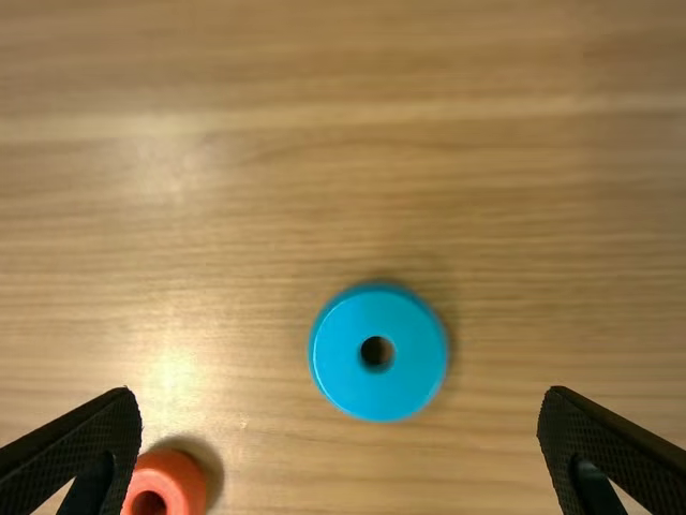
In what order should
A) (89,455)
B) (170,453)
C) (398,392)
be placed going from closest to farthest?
1. (89,455)
2. (398,392)
3. (170,453)

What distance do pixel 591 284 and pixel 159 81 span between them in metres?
0.232

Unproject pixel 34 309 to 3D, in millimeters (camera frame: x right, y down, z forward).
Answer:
(-157, 26, 214)

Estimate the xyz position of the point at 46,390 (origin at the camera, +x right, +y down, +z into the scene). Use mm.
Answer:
(-150, 67, 212)

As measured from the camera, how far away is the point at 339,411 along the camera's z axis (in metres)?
0.197

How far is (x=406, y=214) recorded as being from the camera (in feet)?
0.646

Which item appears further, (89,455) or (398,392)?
(398,392)

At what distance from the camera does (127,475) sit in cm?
9.0

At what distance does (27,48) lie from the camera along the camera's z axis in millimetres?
220

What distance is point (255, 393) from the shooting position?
20.1cm

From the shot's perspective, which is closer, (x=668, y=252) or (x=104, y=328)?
(x=668, y=252)

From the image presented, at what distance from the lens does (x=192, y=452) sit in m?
0.203

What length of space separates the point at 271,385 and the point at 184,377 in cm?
4.4

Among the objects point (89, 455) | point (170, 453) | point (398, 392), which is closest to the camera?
point (89, 455)

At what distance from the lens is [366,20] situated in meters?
0.202

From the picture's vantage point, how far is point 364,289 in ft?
0.600

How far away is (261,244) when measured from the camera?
204 millimetres

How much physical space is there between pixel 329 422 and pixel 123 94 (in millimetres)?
195

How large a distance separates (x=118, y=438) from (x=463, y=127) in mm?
182

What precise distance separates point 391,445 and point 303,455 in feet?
0.138

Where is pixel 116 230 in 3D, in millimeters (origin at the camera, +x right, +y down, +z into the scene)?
(-112, -15, 211)

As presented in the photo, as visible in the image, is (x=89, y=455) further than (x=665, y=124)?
No

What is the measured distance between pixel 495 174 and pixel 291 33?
0.399 feet
